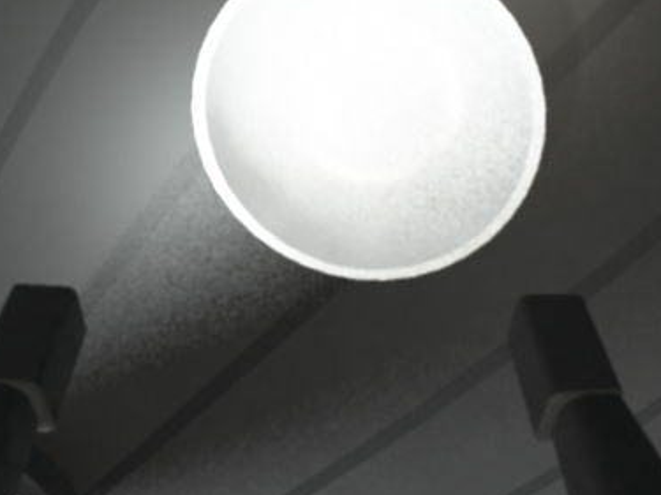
Is the separation between the spot at <464, 319> and the camera under 9.3 centimetres? No.
What depth would a depth sensor at the camera report for the bowl @ <369, 110>? Use a full sentence. Looking through the camera, the bowl @ <369, 110> is about 18.8 centimetres away.
For my depth test, please say which of the spot at <517, 59> and the spot at <438, 414> is the farther object. Use a full sentence. Checking the spot at <517, 59> against the spot at <438, 414>, the farther from the camera turns out to be the spot at <438, 414>.
In this picture, how far from the camera is the spot at <568, 2>? Use a full sentence. In this image, the depth of the spot at <568, 2> is roughly 16.7 centimetres.
Where along the depth axis is the spot at <441, 106>, counting from the camera? Use a full sentence. The spot at <441, 106> is at a depth of 18.3 centimetres.
What's the distance to the spot at <23, 6> from the camera position? Use a full sentence. As far as I can tell, the spot at <23, 6> is 19.5 centimetres from the camera.
